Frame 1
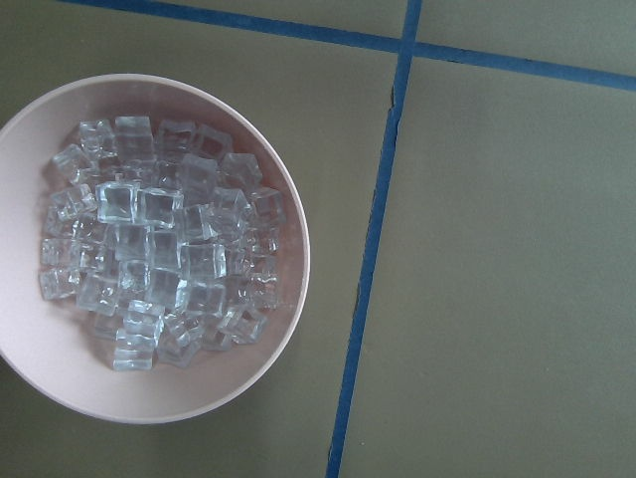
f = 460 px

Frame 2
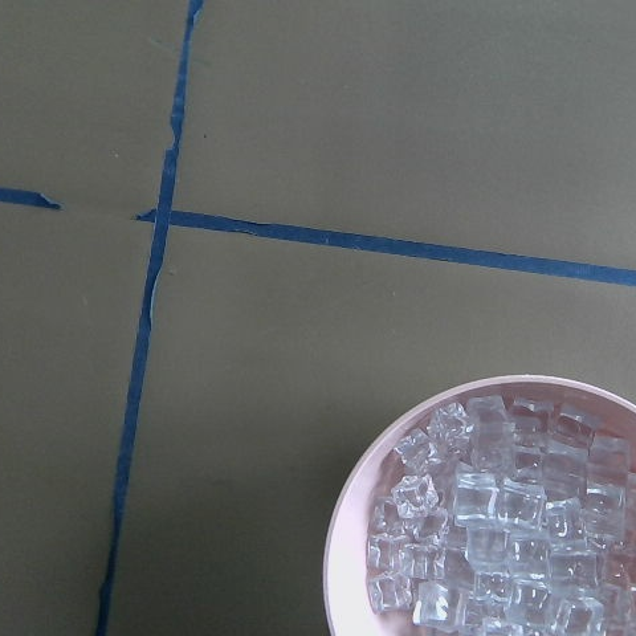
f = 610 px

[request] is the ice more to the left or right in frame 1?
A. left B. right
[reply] A
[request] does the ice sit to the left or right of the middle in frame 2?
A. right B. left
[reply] A
